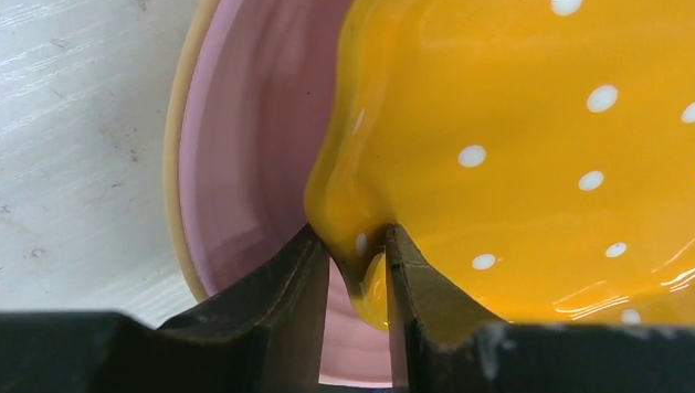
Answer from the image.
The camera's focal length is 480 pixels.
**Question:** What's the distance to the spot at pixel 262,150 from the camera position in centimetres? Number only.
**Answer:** 12.9

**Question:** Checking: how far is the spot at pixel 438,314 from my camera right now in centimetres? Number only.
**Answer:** 7.8

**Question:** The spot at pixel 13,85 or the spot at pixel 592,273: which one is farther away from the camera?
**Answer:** spot at pixel 592,273

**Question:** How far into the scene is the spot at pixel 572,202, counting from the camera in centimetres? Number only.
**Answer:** 14.9

